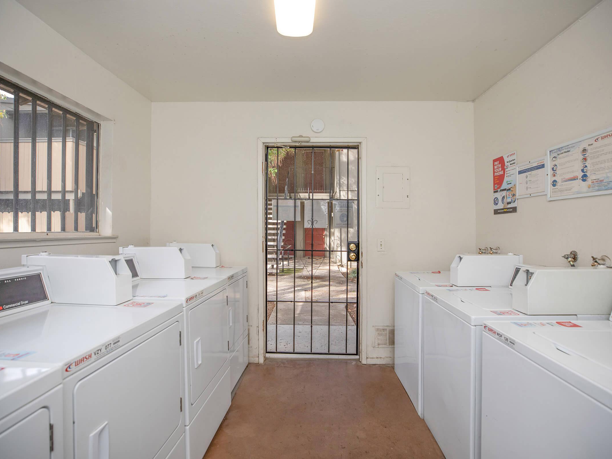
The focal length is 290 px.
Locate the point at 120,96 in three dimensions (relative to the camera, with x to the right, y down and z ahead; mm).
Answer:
(-1555, -1117, 2403)

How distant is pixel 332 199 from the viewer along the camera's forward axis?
9.67ft

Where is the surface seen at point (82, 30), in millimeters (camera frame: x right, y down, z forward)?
(-1411, -1253, 1809)

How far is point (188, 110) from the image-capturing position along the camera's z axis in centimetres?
284

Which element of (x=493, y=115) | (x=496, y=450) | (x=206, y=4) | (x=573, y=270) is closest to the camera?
(x=496, y=450)

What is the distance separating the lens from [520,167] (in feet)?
7.14

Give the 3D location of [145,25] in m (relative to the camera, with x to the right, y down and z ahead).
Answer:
(-0.99, -1.26, 1.78)

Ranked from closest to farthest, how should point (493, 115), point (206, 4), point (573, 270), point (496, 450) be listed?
point (496, 450) < point (573, 270) < point (206, 4) < point (493, 115)

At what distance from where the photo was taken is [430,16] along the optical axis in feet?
5.53

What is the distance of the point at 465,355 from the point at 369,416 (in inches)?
39.7

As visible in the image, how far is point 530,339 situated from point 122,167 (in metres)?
2.90

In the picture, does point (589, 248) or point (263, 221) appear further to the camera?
point (263, 221)

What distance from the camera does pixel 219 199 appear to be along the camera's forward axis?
2840 millimetres

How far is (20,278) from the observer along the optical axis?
4.20ft

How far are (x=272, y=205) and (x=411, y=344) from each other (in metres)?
1.78

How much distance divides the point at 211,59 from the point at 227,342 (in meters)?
2.08

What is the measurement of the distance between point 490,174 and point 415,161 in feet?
2.12

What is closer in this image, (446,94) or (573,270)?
(573,270)

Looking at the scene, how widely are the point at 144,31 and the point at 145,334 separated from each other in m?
1.85

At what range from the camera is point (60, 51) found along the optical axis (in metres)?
1.84

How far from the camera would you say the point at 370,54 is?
6.72 ft

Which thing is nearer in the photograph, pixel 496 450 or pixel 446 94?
pixel 496 450

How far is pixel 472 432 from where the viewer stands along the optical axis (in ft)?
4.30
